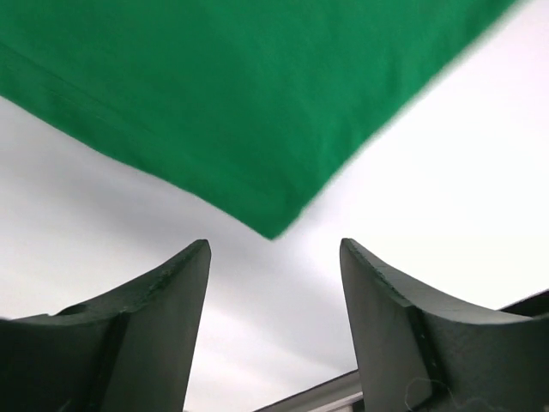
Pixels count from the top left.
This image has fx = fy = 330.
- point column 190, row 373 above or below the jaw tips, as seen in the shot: Below.
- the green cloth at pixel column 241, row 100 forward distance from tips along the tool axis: 3.5 centimeters.
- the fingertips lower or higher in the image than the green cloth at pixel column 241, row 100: Lower.
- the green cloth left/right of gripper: Left.
